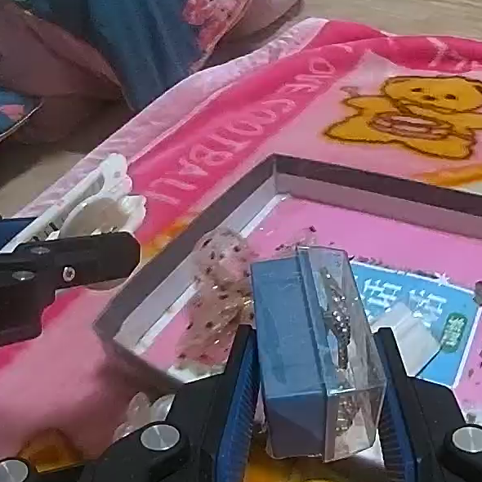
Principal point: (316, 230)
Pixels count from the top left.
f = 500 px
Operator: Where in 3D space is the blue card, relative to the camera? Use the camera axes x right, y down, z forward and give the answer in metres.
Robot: (0.075, 0.062, 0.315)
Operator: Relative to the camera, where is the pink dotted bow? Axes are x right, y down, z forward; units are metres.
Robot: (-0.061, 0.044, 0.315)
